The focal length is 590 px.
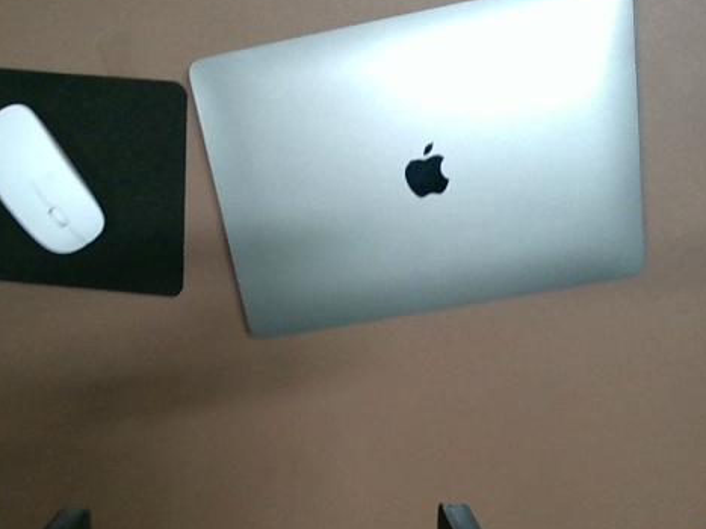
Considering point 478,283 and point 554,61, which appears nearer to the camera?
point 554,61

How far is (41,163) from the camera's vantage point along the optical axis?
16.08 inches

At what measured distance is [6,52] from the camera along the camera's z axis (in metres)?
0.410

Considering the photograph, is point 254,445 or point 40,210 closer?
point 40,210

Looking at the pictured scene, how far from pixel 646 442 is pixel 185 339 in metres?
0.388

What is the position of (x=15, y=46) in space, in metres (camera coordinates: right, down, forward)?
(-0.243, -0.158, 0.410)

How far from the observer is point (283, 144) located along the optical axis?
0.425 metres

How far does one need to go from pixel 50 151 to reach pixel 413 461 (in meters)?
0.375

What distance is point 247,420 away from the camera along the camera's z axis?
48.0cm

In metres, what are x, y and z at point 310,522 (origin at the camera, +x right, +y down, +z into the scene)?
(-0.037, 0.228, 0.503)

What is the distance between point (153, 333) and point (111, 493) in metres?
0.160

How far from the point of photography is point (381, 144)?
42.8 cm

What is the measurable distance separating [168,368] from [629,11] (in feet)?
1.391

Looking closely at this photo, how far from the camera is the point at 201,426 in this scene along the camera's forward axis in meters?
0.480

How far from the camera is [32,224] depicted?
418mm

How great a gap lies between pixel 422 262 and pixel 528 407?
0.153m

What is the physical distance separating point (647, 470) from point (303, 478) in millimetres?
289

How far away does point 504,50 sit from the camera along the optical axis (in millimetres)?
417

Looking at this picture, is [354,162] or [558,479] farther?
[558,479]

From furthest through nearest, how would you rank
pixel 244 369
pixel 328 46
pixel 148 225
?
pixel 244 369 → pixel 148 225 → pixel 328 46

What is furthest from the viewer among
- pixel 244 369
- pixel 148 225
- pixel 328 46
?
pixel 244 369

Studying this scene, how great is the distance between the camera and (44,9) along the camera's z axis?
0.405 metres

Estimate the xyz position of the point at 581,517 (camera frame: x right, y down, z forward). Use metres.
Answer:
(0.196, 0.219, 0.507)
